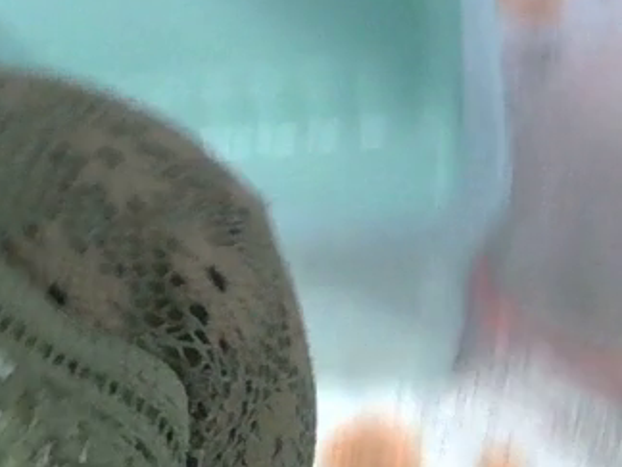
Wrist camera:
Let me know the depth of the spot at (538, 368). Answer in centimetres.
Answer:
38.0 centimetres.
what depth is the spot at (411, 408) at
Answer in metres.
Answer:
0.379 metres.
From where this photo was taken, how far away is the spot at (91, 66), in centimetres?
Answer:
43.2 centimetres.
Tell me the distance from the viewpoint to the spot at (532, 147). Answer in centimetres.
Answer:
34.7 centimetres.
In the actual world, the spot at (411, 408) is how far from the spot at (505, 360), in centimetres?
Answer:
4.7 centimetres.
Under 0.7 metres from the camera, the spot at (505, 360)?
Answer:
Yep.
